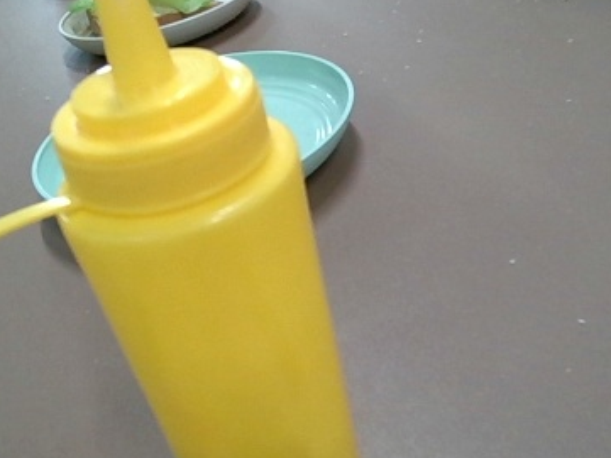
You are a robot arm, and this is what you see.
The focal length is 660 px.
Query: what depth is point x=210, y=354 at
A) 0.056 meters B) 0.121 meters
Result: B
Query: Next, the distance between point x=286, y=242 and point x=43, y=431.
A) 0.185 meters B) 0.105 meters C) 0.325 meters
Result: A
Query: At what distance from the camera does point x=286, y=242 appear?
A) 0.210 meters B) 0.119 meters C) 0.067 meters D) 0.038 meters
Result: B
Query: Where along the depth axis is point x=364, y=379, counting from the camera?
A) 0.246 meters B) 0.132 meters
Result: A
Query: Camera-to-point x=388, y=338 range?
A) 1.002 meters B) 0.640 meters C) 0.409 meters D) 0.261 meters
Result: D
